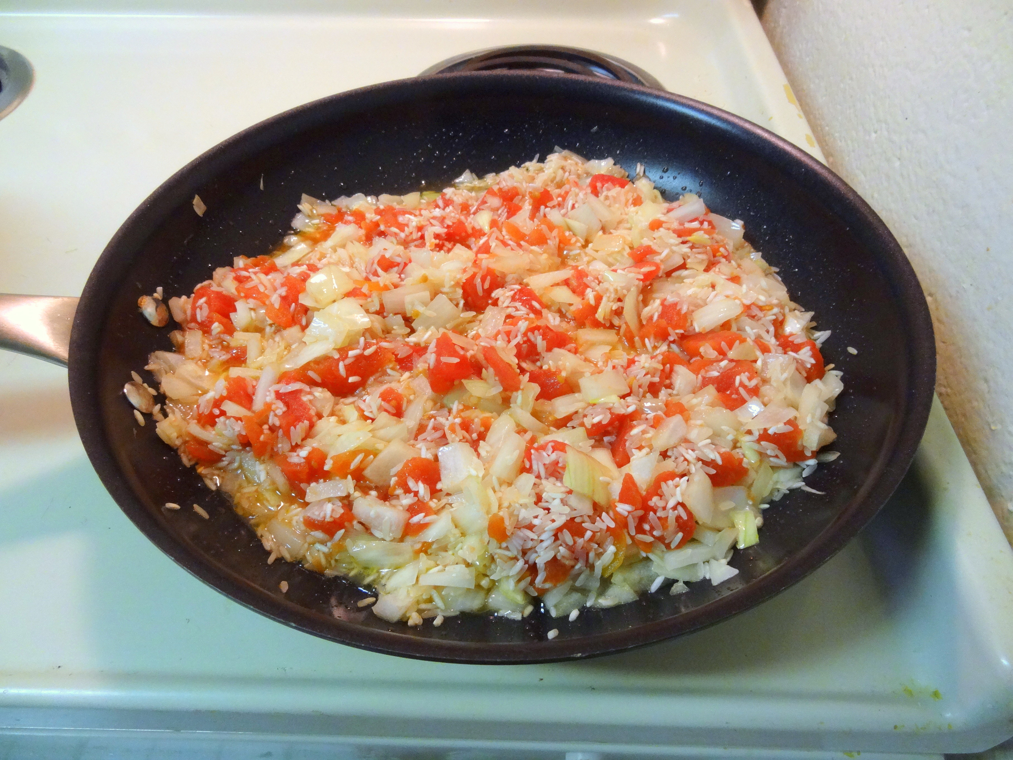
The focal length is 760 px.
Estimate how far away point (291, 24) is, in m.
0.452
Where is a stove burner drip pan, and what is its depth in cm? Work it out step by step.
Location: (547, 63)
Opposite edges: (423, 71), (661, 83)
Size in the image = sqrt((661 - 423)^2 + (83 - 71)^2) = 238 px
Physical size ≈ 12.7 cm
Distance = focal length * physical size / size in the image = 760 * 12.7 / 238 = 40.6 cm
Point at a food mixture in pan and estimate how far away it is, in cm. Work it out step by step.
Location: (501, 389)
Opposite edges: (127, 389), (841, 389)
Size in the image = 841 - 127 = 714 px
Physical size ≈ 25.5 cm
Distance = focal length * physical size / size in the image = 760 * 25.5 / 714 = 27.1 cm
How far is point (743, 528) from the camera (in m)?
0.247
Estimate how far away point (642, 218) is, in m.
0.326
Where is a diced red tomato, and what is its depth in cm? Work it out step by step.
Location: (334, 373)
Opposite edges: (280, 382), (393, 357)
Size in the image = sqrt((393 - 280)^2 + (382 - 357)^2) = 116 px
Physical size ≈ 4.3 cm
Distance = focal length * physical size / size in the image = 760 * 4.3 / 116 = 28.2 cm
